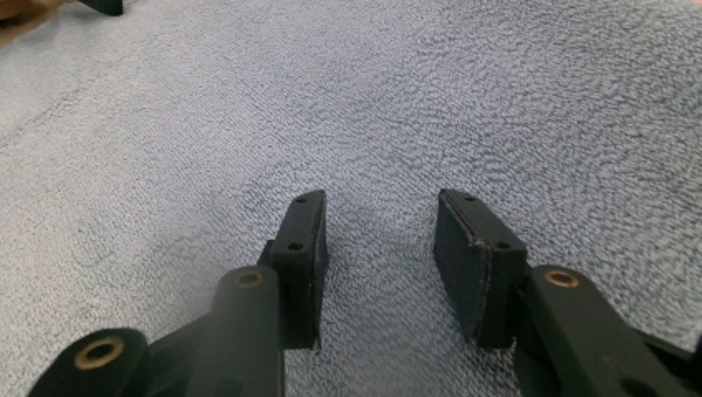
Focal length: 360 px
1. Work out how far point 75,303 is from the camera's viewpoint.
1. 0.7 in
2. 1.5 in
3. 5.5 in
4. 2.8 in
3
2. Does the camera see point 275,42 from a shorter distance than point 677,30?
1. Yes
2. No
2
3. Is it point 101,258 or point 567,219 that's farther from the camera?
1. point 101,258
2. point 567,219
1
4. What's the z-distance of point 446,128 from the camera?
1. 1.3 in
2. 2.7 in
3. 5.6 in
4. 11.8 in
3
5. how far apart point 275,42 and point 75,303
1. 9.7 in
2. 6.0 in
2
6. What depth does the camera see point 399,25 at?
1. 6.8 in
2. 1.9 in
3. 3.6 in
1
